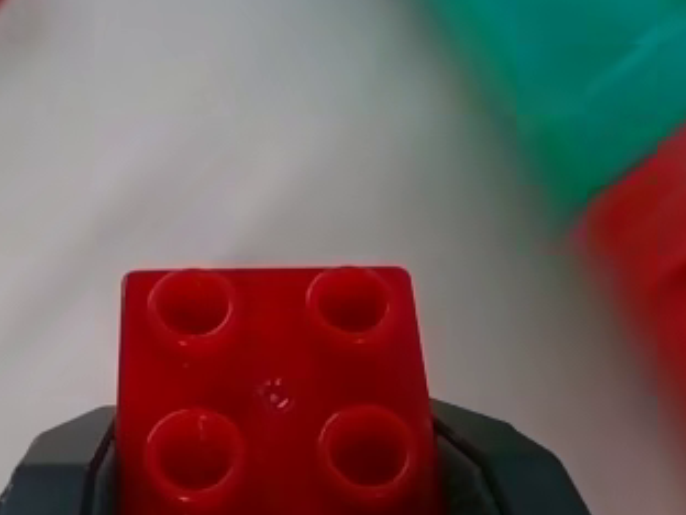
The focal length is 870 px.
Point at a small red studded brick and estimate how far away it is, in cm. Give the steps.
Location: (278, 423)
Opposite edges: (115, 435), (431, 430)
Apparent span = √((431 - 115)² + (435 - 430)²) = 316 px
Physical span ≈ 3.1 cm
Distance from the camera = focal length × physical span / apparent span = 870 × 3.1 / 316 = 8.5 cm
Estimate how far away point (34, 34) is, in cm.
19.3
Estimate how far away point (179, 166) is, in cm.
17.0
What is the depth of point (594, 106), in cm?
12.4
